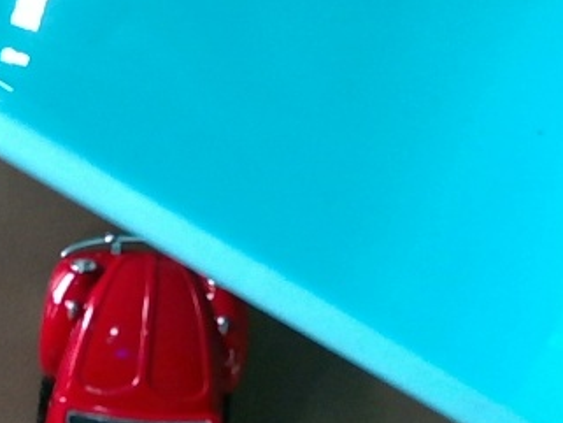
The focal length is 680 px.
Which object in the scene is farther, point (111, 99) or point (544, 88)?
point (544, 88)

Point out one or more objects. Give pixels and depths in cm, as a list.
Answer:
- bright turquoise rectangular box (318, 62): 17.2 cm

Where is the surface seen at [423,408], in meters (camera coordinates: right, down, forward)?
(0.035, 0.050, 0.178)

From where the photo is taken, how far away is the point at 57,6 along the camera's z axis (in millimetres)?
158

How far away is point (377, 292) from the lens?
173 mm

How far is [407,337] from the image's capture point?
0.572 feet

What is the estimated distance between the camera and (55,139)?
0.156 m

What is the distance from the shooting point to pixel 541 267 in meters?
0.183

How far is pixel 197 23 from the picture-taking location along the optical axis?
0.165 metres

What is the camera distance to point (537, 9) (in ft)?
0.611

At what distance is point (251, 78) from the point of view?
6.62 inches

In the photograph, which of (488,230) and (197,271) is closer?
(197,271)

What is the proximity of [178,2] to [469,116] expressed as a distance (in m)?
0.079

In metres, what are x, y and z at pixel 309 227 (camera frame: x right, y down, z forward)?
(0.006, 0.004, 0.170)

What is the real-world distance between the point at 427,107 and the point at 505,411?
0.078 meters

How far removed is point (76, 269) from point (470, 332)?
0.099 metres

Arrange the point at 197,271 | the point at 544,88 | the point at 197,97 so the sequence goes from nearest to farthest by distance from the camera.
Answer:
the point at 197,271, the point at 197,97, the point at 544,88

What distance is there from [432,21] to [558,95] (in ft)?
0.125
